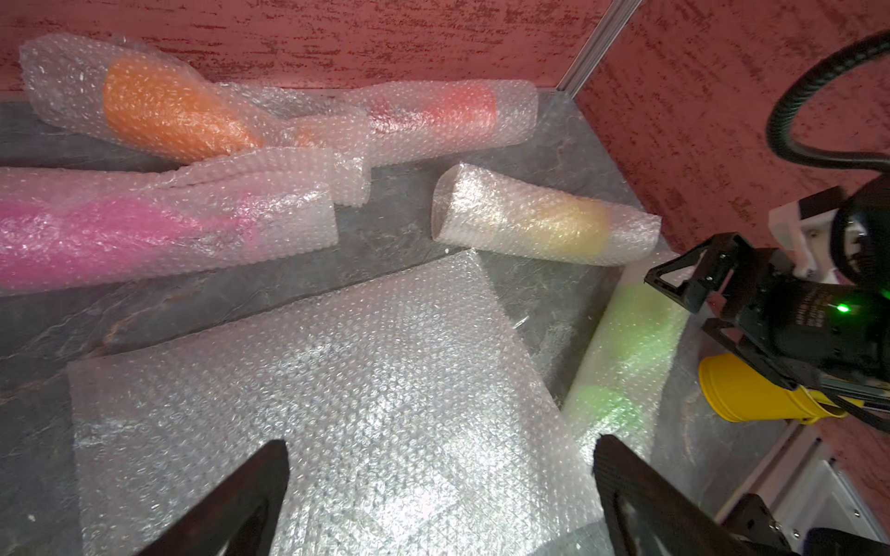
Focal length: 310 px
which way does the orange roll at (168, 116) need to move to get to the yellowish roll at (543, 221)? left or right? right
Which is positioned farther from the gripper's fingertips, the red roll at (433, 116) or the pink roll at (121, 231)? red roll
I need the gripper to get closer to the orange roll at (168, 116). In the image, should it go down or up? up
in the photo, does the red roll at (433, 116) have to go down or up to get to the yellowish roll at (543, 221)? down
